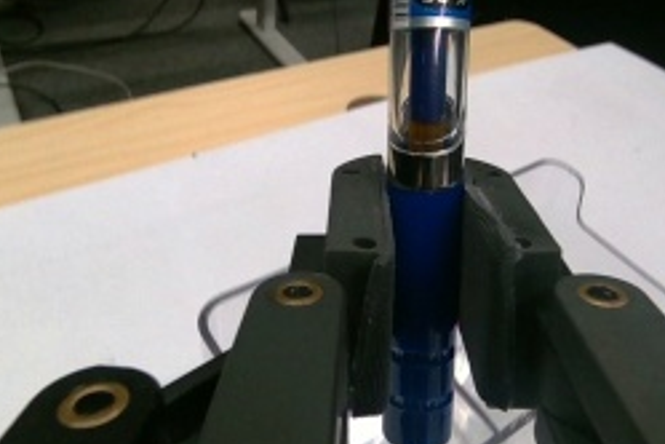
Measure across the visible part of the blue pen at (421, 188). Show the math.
Actual size ≈ 1.3 cm
Edges: (388, 188), (463, 190)
Size in the image = √((463 - 388)² + (190 - 188)²) = 75 px
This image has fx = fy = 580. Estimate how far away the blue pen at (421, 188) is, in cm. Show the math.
Depth = focal length × actual size / size in the image = 580 × 1.3 / 75 = 10.1 cm
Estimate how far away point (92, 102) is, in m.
1.428
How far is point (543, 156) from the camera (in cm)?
37.6
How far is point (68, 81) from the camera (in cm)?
148.4
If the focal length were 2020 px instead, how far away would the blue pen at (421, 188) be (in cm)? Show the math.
Depth = focal length × actual size / size in the image = 2020 × 1.3 / 75 = 35.0 cm
